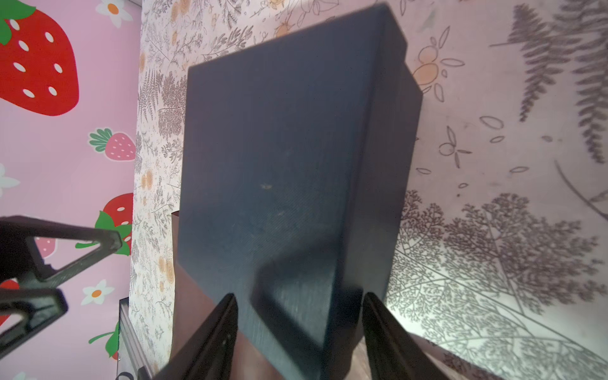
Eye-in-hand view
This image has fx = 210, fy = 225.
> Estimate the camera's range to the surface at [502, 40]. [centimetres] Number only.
10
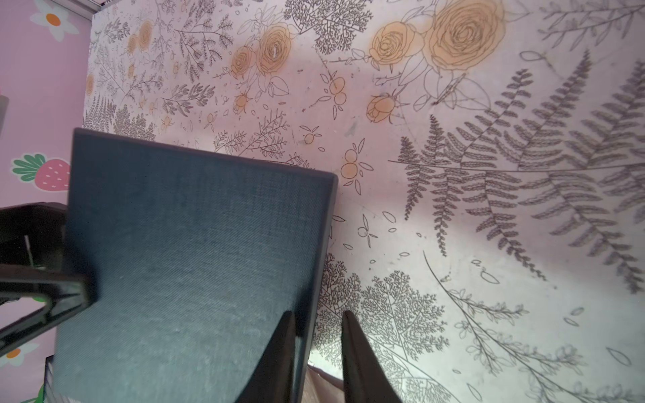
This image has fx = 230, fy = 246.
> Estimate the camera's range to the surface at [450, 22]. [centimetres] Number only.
13
